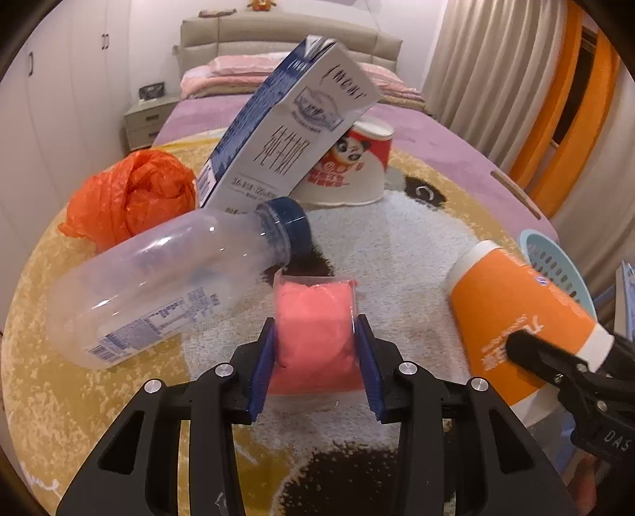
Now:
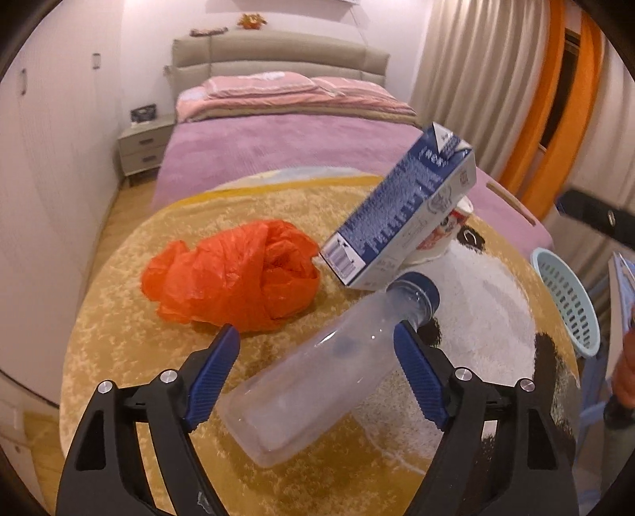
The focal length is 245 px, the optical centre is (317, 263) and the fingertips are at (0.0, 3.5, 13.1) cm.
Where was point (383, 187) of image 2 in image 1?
[247, 106]
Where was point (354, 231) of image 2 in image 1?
[220, 154]
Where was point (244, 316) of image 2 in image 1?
[110, 231]
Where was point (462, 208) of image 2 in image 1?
[366, 129]
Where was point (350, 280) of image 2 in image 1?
[204, 200]
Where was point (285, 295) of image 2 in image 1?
[143, 213]
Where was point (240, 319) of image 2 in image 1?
[107, 234]
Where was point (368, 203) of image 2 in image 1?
[235, 125]
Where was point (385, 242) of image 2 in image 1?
[234, 156]
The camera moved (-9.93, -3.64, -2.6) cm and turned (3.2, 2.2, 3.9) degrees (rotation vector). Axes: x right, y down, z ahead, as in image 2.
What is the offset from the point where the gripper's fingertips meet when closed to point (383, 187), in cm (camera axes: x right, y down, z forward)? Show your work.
Match in image 1: (247, 106)
Lens distortion: too large to triangulate
Estimated depth ≈ 15.4 cm
Right of the camera ≈ 4.4 cm
Down from the camera ≈ -5.1 cm
Offset = (right, down, depth) - fingertips = (4.4, -5.1, 15.4) - (0.0, 3.5, 13.1) = (4.4, -8.6, 2.3) cm
If I closed now, would that point be between the fingertips? no
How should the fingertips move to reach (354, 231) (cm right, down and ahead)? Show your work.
Match in image 1: (220, 154)
Lens distortion: too large to triangulate
Estimated depth ≈ 16.4 cm
Right of the camera = (x - centre x) * depth / focal length = (354 - 317) * 16.4 / 245 = 2.5 cm
Down from the camera = (y - centre y) * depth / focal length = (231 - 263) * 16.4 / 245 = -2.1 cm
Offset = (right, down, depth) - fingertips = (2.5, -2.1, 16.4) - (0.0, 3.5, 13.1) = (2.5, -5.6, 3.3) cm
If I closed now, would that point be between the fingertips? no
